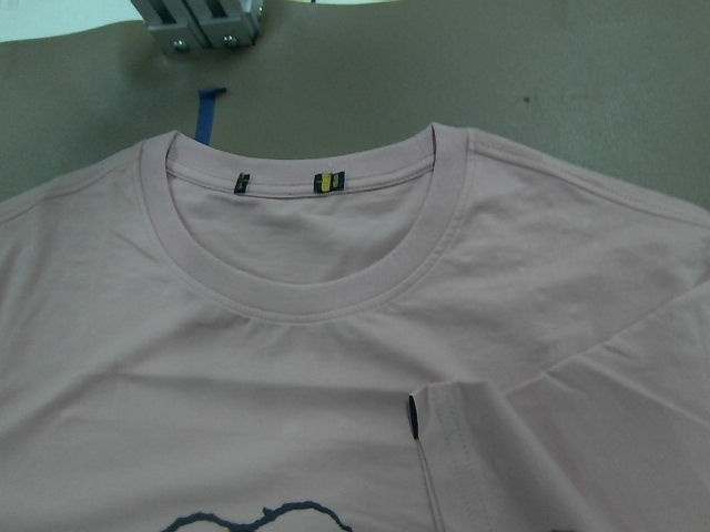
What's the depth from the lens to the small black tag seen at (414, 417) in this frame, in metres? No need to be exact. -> 0.23 metres
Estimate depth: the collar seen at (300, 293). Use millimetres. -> 262 millimetres
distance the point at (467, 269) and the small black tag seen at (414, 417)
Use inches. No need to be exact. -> 3 inches
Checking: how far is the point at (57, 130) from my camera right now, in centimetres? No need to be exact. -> 33 centimetres
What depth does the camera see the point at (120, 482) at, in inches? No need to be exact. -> 10 inches
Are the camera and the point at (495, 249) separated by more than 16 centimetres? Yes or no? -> yes
